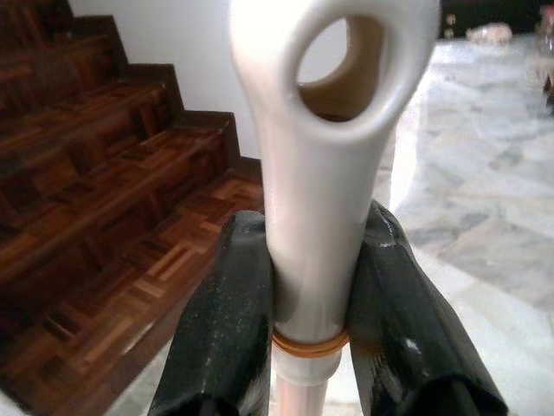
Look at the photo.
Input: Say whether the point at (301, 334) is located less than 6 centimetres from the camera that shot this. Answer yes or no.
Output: no
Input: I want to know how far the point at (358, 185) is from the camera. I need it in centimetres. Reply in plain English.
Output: From the lens, the point at (358, 185) is about 6.3 centimetres away.
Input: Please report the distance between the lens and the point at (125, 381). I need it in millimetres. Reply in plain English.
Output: The camera sees the point at (125, 381) at a depth of 805 millimetres.
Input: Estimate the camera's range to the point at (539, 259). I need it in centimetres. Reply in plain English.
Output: From the viewpoint of this photo, the point at (539, 259) is 103.8 centimetres away.
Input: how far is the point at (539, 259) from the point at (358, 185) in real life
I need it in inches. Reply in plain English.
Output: In the real scene, the point at (358, 185) and the point at (539, 259) are separated by 48.8 inches, point to point.
